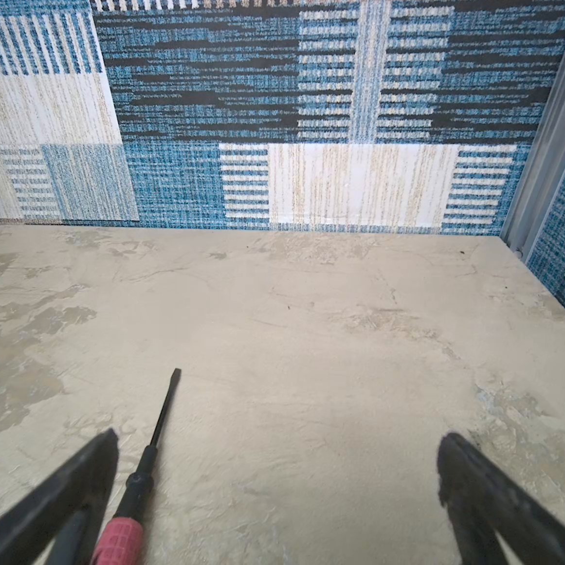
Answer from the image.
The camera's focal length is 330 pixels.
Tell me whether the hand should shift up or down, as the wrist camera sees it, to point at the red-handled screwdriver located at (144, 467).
down
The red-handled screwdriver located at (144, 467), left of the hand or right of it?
left
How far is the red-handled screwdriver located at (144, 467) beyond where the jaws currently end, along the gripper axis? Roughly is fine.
approximately 7cm
